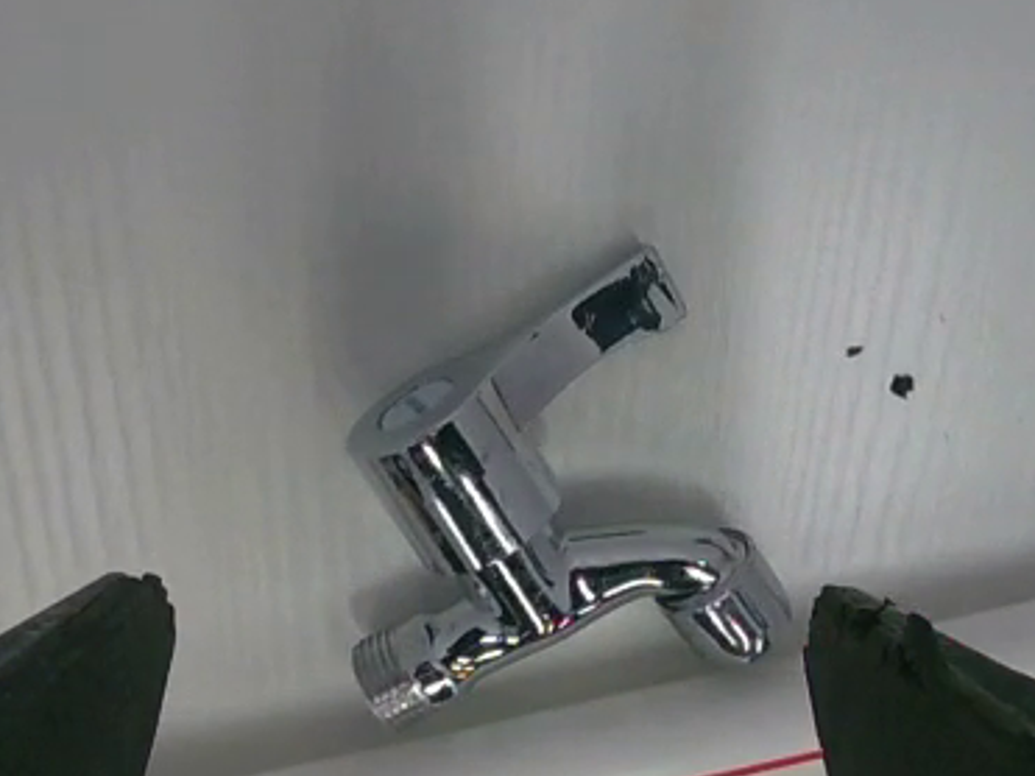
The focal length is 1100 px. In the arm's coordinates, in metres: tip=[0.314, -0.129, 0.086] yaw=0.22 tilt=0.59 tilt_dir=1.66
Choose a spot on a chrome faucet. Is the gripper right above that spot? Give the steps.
Chrome faucet: at (447, 453)
Spot straight below the gripper: (465, 503)
Offset right in the picture ~ -0.003 m
Offset up in the picture ~ 0.009 m
Picture right, in the arm's axes = (cos(yaw), sin(yaw)) = (cos(0.22), sin(0.22)) = (0.976, 0.218)
Picture up, in the arm's axes = (-sin(yaw), cos(yaw)) = (-0.218, 0.976)
Move = offset right * picture right + offset up * picture up = -0.003 * (0.976, 0.218) + 0.009 * (-0.218, 0.976) = (-0.005, 0.008) m
Target = tip + move = (0.314, -0.129) + (-0.005, 0.008) = (0.309, -0.121) m
Distance to move = sqrt((-0.005)**2 + 0.008**2) = 0.009 m
Lined up (within 0.02 m)? 0.009 < 0.02, so yes
